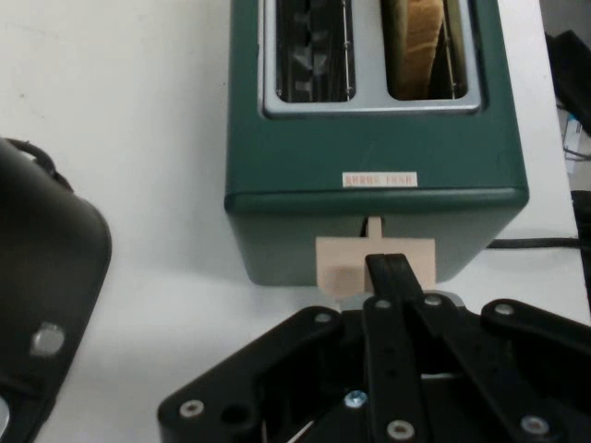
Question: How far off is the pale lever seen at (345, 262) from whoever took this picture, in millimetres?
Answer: 219 millimetres.

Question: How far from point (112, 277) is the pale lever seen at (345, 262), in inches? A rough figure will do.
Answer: 8 inches.

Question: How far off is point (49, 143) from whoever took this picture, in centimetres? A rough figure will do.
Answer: 41 centimetres.

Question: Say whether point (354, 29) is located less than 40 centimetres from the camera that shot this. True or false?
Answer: True.

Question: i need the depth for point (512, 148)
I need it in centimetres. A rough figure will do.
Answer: 22 centimetres.

